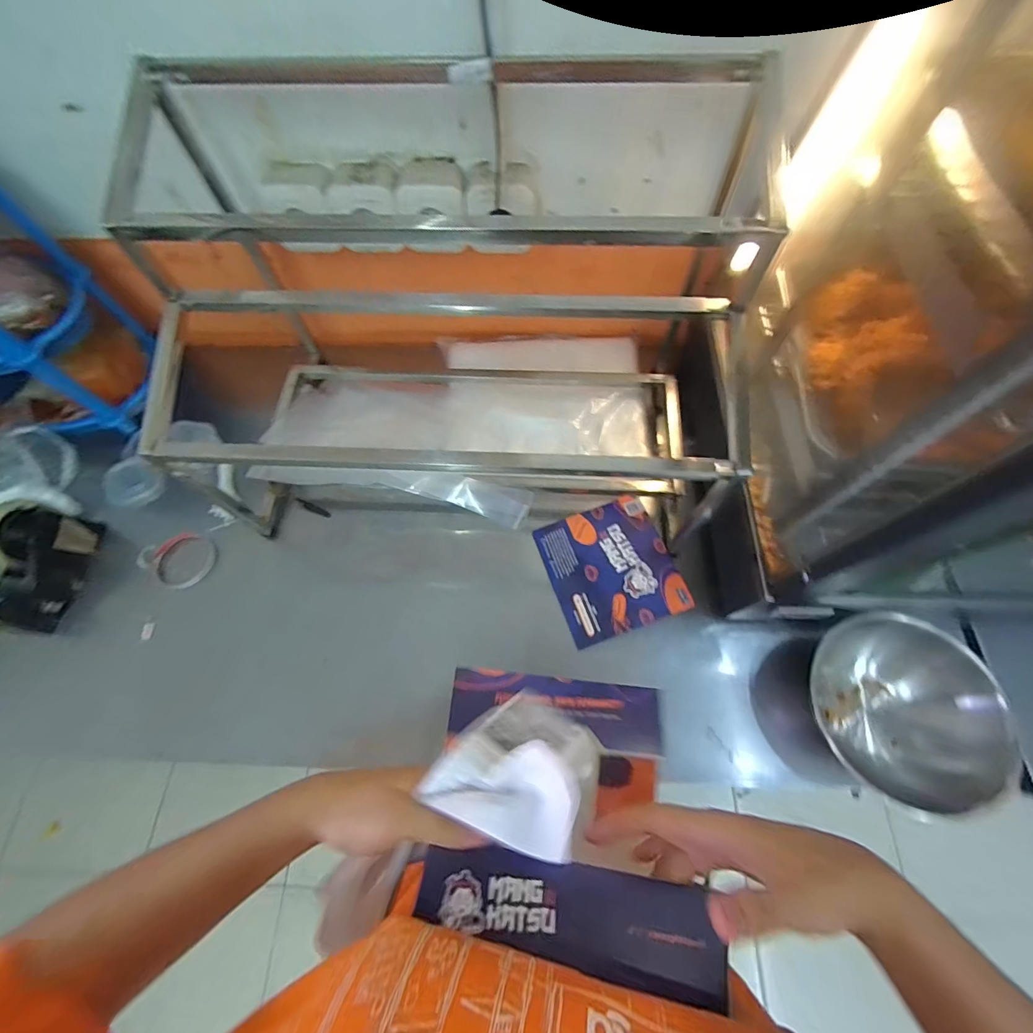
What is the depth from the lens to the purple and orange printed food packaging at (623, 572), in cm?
59.4
